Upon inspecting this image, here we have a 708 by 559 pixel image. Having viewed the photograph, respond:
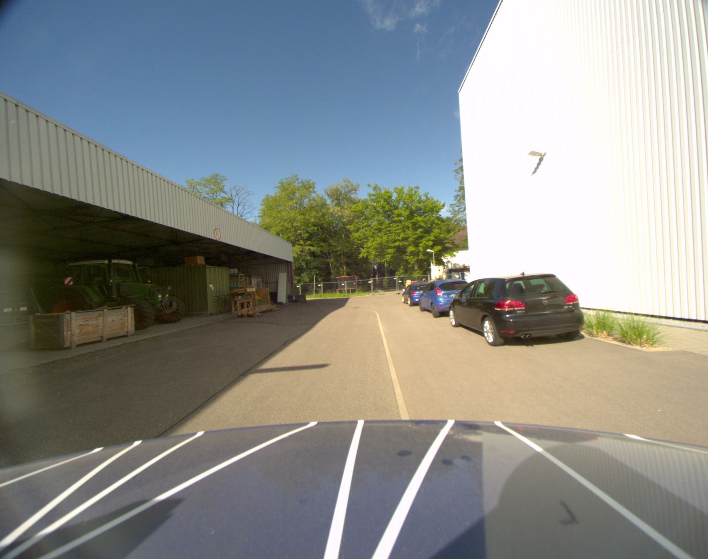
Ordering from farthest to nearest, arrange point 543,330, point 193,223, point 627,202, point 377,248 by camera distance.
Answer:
point 377,248, point 193,223, point 627,202, point 543,330

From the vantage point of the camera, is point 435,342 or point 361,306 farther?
point 361,306

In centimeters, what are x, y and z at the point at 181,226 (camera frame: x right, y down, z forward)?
(-672, -208, 1074)

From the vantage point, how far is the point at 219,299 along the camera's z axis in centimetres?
1629

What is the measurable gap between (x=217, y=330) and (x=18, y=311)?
17.9ft

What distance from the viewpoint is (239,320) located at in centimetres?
1338

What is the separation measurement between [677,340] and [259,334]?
10.7 meters

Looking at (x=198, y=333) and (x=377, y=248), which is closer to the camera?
(x=198, y=333)

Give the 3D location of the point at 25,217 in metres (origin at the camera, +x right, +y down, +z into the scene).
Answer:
(-13.01, -2.43, 11.06)

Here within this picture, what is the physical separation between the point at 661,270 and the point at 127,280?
1816cm

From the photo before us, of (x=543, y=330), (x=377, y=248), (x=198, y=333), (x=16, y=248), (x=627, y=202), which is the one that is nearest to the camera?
(x=543, y=330)

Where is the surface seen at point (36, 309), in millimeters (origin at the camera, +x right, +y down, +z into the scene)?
(-10217, 983, 8893)

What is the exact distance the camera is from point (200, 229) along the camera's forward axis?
11.9 metres

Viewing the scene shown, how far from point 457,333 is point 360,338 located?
2.94 meters

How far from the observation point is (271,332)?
9.56 m

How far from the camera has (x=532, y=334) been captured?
4819mm

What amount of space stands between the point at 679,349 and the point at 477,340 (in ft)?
11.3

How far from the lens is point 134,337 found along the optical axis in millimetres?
9681

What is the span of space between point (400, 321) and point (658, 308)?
292 inches

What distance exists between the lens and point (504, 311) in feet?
16.2

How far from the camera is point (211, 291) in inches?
615

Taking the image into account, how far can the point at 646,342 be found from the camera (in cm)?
445

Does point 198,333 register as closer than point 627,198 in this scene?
No
